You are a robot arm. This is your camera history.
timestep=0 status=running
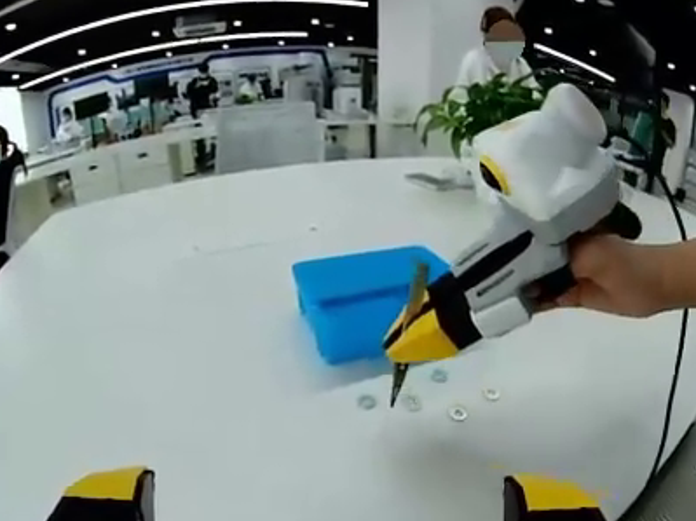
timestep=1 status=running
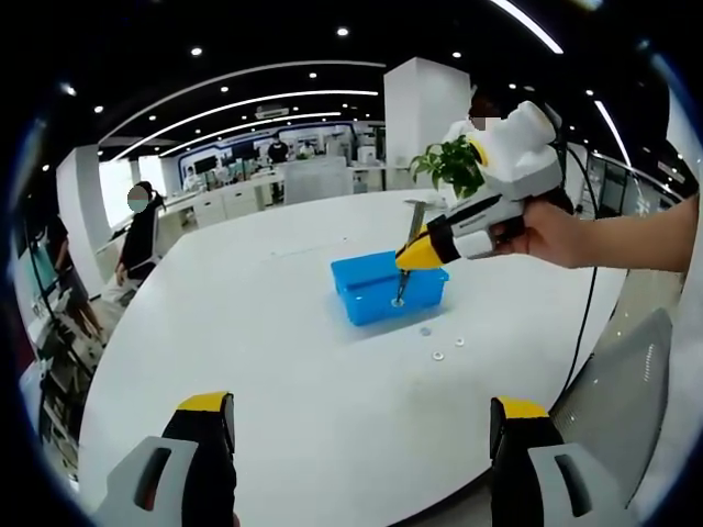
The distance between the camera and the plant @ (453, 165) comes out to 64.6 cm.
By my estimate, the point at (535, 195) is 14.6 cm from the camera.
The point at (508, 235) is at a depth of 18.0 cm.
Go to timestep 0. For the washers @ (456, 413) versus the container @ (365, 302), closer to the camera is the washers.
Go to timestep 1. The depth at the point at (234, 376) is 26.5 cm.
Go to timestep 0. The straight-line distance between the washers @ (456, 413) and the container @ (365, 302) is 18.0 cm.
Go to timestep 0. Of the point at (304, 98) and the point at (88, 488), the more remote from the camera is the point at (304, 98).
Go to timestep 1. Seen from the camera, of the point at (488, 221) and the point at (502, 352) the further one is the point at (502, 352).
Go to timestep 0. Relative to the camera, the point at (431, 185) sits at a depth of 92.6 cm.
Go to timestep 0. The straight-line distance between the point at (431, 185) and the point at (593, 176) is 78.5 cm.
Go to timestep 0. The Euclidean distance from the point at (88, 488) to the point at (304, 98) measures 340.9 cm.
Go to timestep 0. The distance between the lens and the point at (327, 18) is 458.5 cm.
